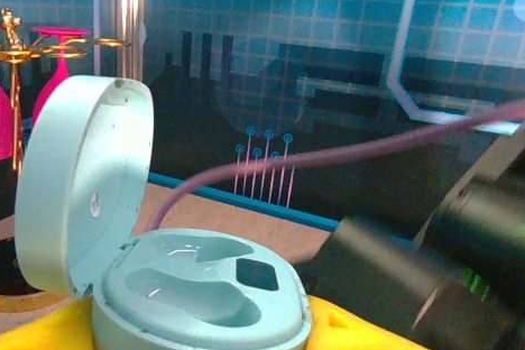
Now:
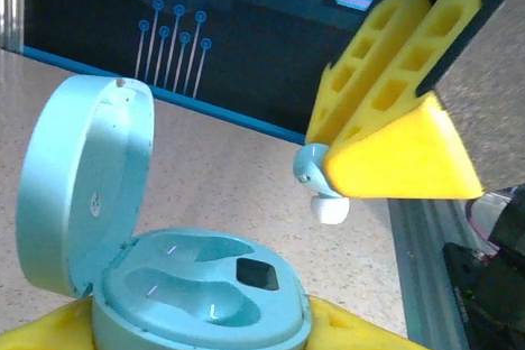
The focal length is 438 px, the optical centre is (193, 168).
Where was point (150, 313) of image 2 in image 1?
moved
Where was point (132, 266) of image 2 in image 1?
moved
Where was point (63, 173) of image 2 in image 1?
moved
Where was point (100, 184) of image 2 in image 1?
moved
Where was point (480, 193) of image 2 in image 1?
moved
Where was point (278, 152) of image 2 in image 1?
hidden
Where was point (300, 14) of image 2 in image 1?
[377, 130]
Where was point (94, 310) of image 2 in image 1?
on the gripper
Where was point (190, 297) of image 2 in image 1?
moved
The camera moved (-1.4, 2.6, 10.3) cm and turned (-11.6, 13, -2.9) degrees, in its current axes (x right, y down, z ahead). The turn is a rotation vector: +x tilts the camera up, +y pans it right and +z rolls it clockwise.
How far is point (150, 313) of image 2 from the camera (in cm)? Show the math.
Match in image 1: it moved, so can't triangulate
Depth by eye ≈ 6.8 cm
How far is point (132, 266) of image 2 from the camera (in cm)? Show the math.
Match in image 1: it moved, so can't triangulate
Depth by eye ≈ 8.1 cm
